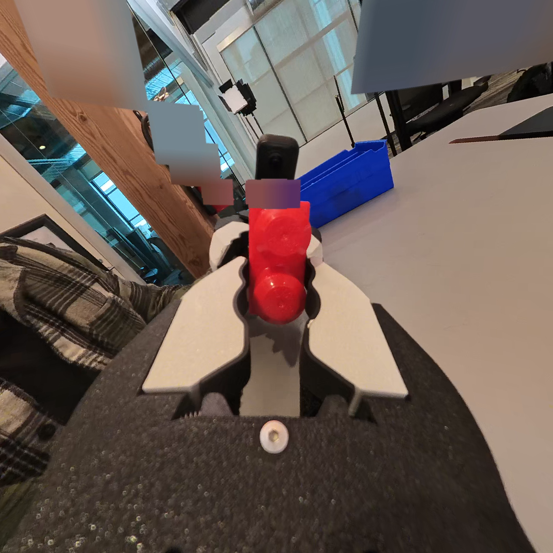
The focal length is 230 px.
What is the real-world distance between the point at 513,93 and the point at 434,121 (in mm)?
607

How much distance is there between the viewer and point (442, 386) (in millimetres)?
64

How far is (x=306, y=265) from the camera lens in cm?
12.2

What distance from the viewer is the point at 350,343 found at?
75mm

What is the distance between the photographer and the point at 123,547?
36 mm

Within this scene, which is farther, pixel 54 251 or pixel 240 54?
pixel 240 54

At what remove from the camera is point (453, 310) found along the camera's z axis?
8.72 inches

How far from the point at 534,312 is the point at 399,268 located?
0.443ft

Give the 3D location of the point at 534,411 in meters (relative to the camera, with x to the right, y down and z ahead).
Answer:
(0.158, 0.082, 0.142)

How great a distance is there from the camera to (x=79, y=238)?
77.26 inches

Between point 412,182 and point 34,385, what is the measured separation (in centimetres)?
66.3

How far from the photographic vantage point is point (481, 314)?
0.204 meters

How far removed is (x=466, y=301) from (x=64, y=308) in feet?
1.394

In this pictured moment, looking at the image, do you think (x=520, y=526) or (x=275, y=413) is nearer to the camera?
(x=520, y=526)

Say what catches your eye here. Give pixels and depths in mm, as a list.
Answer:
- red two-stud block [278,260]: 112 mm

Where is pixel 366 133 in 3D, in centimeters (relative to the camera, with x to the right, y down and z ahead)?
(170.7, -270.8, 438.5)

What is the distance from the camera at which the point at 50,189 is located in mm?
1880

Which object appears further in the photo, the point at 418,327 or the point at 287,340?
the point at 287,340
